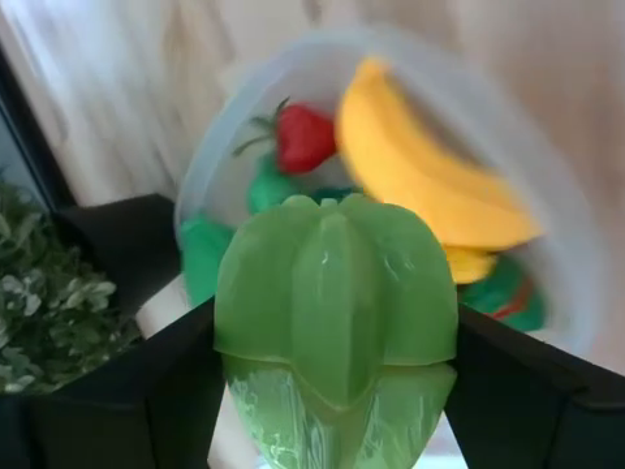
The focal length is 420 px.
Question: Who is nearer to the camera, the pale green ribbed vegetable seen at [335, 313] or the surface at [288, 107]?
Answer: pale green ribbed vegetable seen at [335, 313]

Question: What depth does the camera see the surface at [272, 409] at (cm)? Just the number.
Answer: 8.7

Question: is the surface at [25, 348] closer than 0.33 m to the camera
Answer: Yep.

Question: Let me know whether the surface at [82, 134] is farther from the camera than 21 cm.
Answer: Yep.

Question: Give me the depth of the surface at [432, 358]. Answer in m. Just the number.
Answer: 0.088

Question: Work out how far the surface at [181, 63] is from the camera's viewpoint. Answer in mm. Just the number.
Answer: 257

